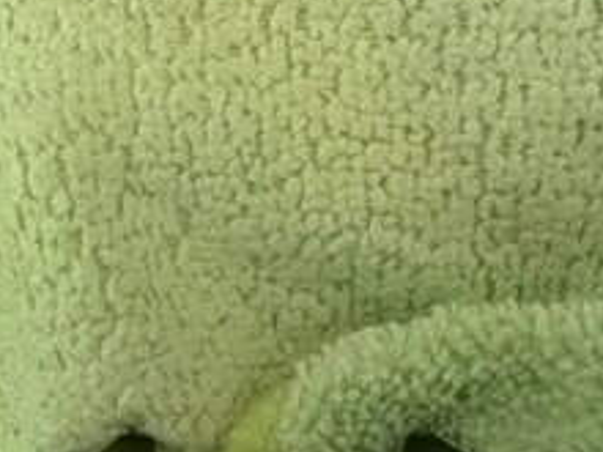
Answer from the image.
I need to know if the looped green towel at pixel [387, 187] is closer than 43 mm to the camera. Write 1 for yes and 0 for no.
0
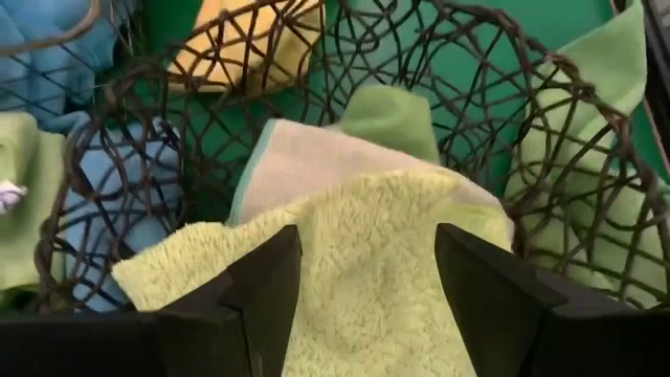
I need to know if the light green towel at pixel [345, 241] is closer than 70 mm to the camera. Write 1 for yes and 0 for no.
0
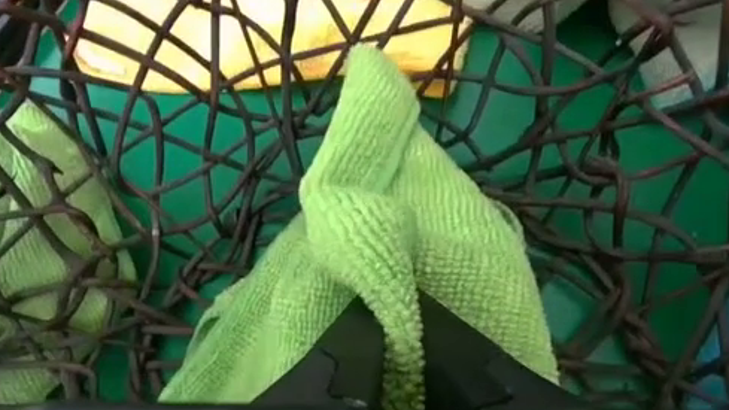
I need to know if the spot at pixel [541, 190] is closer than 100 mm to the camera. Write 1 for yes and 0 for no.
0
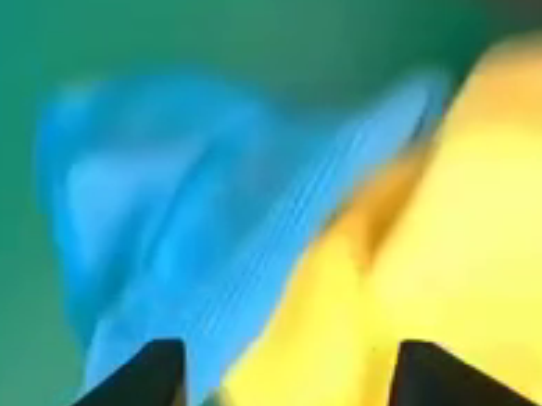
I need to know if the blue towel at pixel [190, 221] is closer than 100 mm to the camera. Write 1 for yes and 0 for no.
0
